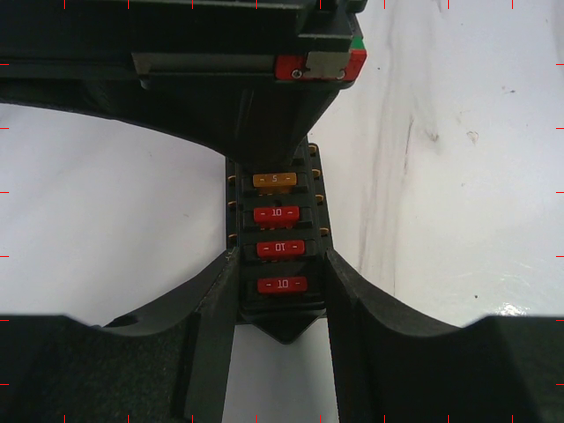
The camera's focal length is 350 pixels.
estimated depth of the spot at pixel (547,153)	195 mm.
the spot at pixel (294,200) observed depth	157 mm.
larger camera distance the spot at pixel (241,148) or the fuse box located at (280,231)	The fuse box located at (280,231).
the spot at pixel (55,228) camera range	184 mm.
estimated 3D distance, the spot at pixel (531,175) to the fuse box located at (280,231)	147 mm.
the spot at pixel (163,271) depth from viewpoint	173 mm.
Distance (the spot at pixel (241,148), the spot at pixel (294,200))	41 mm.
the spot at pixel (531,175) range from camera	190 mm.
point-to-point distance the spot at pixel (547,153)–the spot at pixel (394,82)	97 mm.
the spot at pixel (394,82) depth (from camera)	220 mm.
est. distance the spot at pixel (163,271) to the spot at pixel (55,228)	67 mm.
